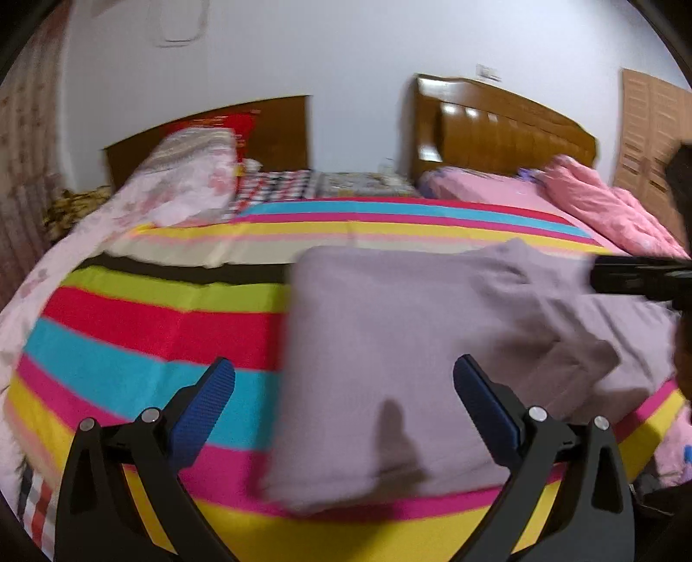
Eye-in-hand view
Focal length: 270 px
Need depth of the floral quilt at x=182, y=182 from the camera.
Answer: Around 91.6 centimetres.
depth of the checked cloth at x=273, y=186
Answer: Around 121.6 centimetres.
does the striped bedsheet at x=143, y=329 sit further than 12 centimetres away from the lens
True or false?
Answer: True.
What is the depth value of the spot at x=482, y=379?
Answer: Around 8.2 centimetres.
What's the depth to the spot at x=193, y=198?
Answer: Around 84.5 centimetres.
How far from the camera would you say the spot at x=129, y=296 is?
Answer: Around 24.3 centimetres.
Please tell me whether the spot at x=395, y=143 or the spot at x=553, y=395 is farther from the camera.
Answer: The spot at x=395, y=143.
